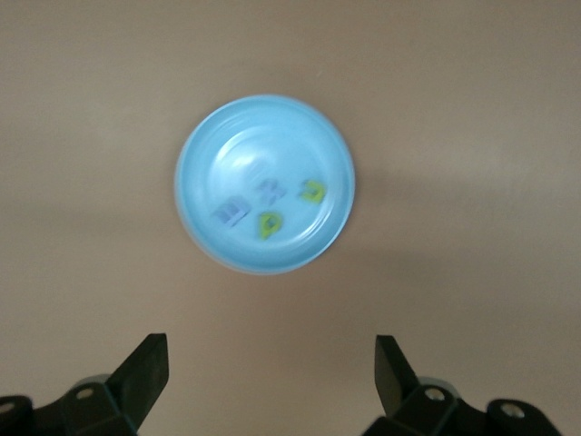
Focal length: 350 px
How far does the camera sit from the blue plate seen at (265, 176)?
I'd say 41.5 cm.

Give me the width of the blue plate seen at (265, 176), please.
Looks like 20.1 cm.

